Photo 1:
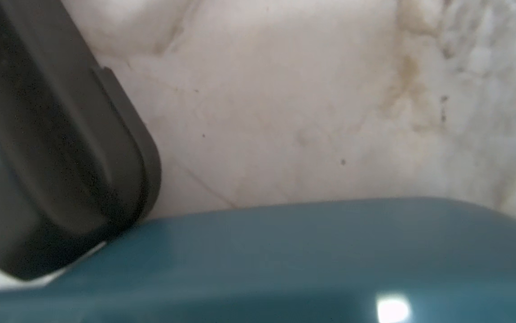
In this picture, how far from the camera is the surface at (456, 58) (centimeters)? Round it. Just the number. 9
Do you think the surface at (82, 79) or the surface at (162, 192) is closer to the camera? surface at (82, 79)
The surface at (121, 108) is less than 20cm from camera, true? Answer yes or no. yes
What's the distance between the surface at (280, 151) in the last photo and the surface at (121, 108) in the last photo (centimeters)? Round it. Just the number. 5
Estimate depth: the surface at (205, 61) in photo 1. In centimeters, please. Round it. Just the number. 9
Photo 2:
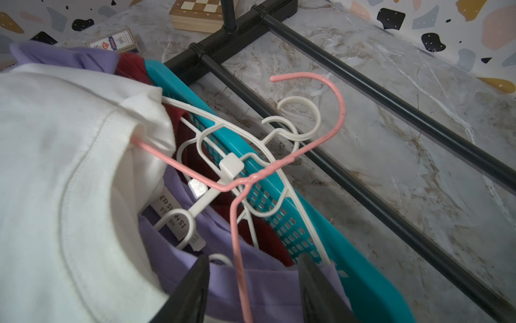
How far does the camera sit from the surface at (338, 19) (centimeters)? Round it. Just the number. 42
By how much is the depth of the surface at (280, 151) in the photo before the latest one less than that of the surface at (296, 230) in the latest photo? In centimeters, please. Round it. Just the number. 7
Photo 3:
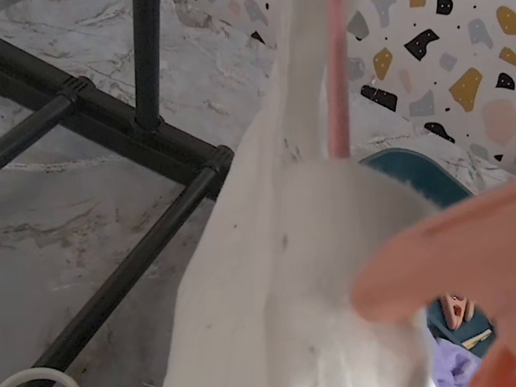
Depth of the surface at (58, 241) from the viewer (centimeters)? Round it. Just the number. 50
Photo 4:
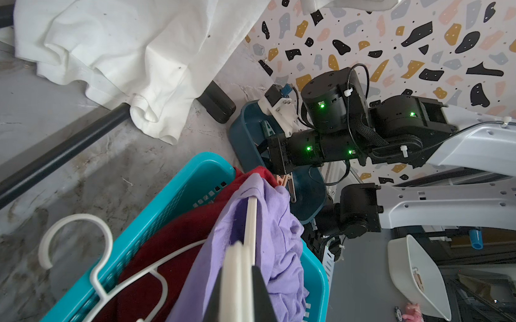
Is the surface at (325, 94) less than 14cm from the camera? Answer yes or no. no
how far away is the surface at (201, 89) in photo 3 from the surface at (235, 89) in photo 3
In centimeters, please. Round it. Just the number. 4
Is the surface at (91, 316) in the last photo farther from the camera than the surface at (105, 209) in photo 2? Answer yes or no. yes
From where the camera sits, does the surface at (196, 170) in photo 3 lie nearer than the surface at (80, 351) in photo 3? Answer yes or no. no
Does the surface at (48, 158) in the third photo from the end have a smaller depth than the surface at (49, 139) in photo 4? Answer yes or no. yes
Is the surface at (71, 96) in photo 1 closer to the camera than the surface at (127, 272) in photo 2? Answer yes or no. yes
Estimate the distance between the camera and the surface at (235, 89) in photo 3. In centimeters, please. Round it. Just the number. 71
